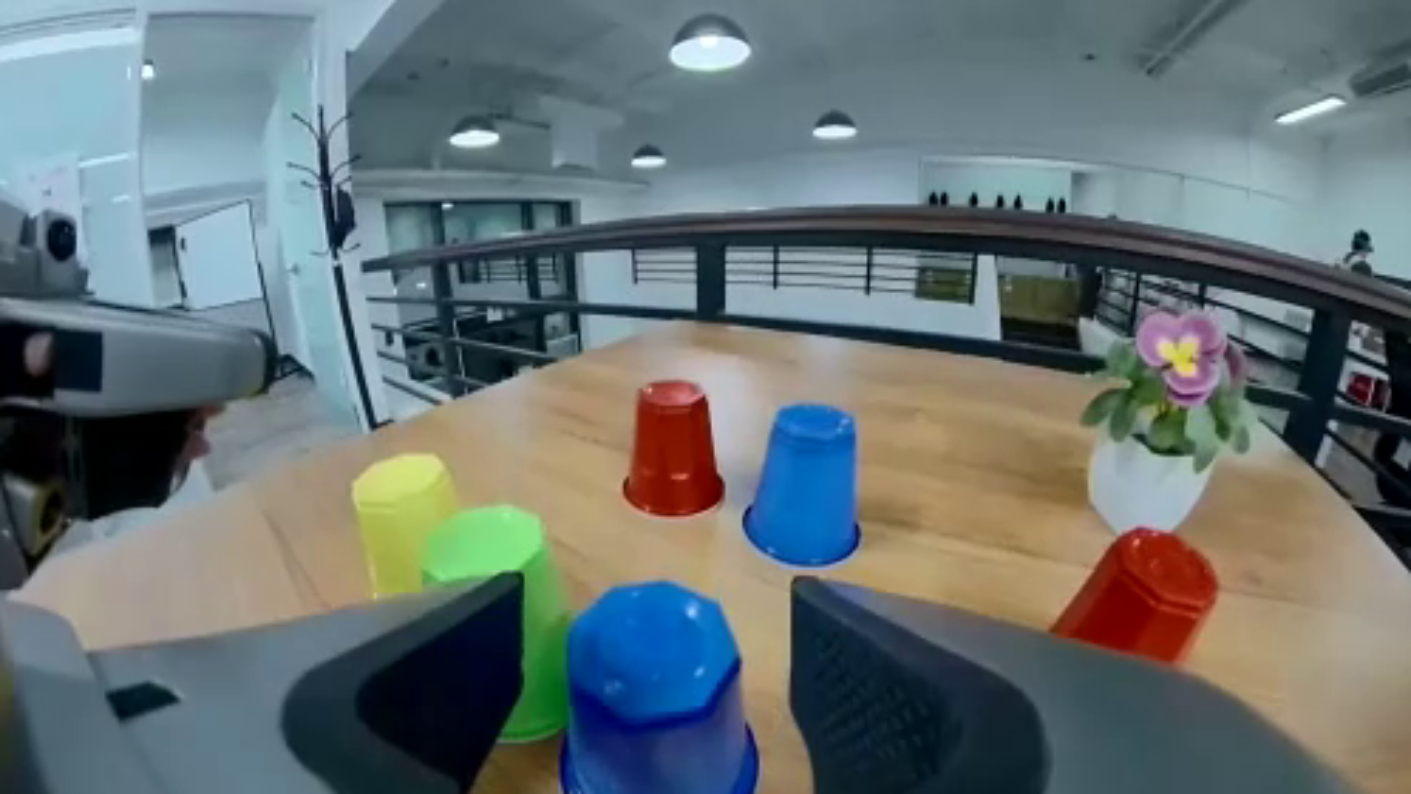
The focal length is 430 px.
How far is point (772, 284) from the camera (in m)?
6.37
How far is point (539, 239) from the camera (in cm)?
126.5
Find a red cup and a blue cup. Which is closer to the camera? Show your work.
Red cup: pixel (670, 460), depth ≈ 27.2 cm
Blue cup: pixel (803, 511), depth ≈ 22.4 cm
Compare the depths: 22.4 < 27.2
Closer: blue cup
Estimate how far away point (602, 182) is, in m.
6.86
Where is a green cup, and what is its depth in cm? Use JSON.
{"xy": [500, 537], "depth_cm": 15.0}
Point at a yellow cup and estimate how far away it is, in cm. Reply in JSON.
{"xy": [406, 491], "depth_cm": 18.1}
